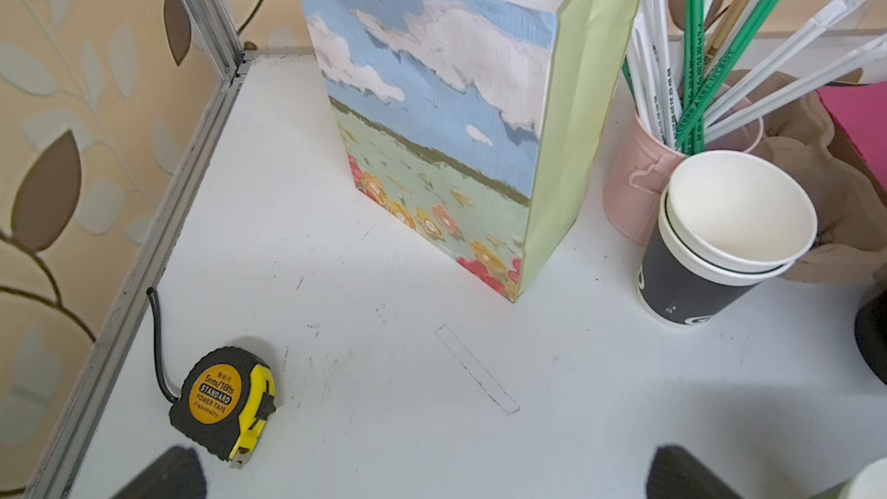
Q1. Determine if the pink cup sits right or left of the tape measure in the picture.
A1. Right

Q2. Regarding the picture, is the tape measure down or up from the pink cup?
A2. Down

